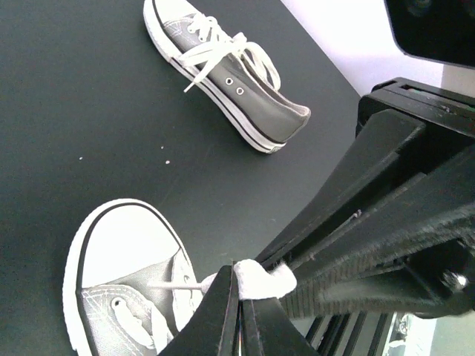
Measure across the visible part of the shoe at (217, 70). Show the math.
Actual size ≈ 8.1 cm
Edge pixels: (202, 90), (245, 38)
Size in the image = √((245 - 202)² + (90 - 38)²) = 67 px
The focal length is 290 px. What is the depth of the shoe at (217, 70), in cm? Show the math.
Depth = focal length · actual size / size in the image = 290 · 8.1 / 67 = 35.1 cm
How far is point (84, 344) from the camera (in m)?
0.18
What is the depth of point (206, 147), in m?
0.34
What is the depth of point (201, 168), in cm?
32.0
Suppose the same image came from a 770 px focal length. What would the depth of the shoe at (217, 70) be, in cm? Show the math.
Depth = focal length · actual size / size in the image = 770 · 8.1 / 67 = 93.1 cm
